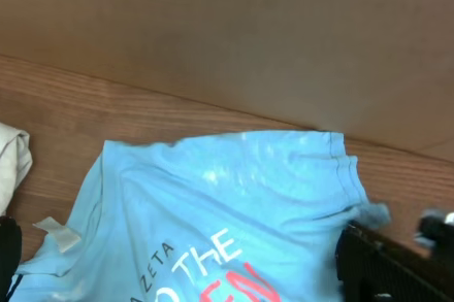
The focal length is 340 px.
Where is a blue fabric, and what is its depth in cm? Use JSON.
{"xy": [212, 214], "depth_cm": 40.6}
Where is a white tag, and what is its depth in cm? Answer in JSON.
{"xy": [67, 236], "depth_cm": 37.5}
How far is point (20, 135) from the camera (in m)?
0.357
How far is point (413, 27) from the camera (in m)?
0.240
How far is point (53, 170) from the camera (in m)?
0.405
